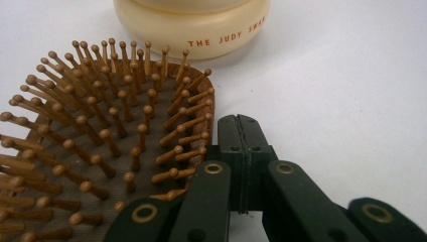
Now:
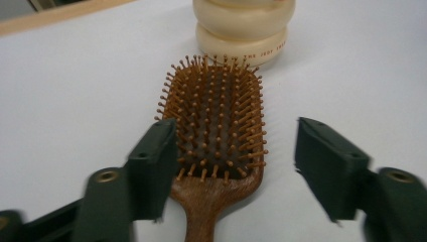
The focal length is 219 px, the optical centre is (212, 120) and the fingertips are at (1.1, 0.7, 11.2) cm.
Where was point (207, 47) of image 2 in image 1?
[133, 27]
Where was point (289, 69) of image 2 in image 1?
[270, 64]
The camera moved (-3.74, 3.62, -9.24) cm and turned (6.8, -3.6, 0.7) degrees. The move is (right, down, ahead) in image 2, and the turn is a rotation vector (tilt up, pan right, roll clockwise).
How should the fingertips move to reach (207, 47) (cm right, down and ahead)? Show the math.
Match in image 1: (133, 27)
Lens distortion: small
Corrected for the turn = (133, 27) rotated by (-6.8, 3.6, -0.7) degrees = (150, 59)
Disparity in x = 150 - 207 = -57 px
Pixels from centre = 150 - 212 = -62 px
Depth = (focal length * move right - pixels from centre * move ahead) / disparity = (219 * (-3.74) - (-62) * (-9.24)) / (-57) = (-819.06 - 572.88) / (-57) = -1391.94 / (-57) = 24.4 cm
Right of the camera = (x - centre x) * depth / focal length = (207 - 212) * 24.4 / 219 = -0.6 cm
Down from the camera = (y - centre y) * depth / focal length = (47 - 120) * 24.4 / 219 = -8.1 cm
From the fingertips = (right, down, depth) - fingertips = (-0.6, -8.1, 24.4) - (1.1, 0.7, 11.2) = (-1.7, -8.8, 13.2) cm
Between the fingers? no
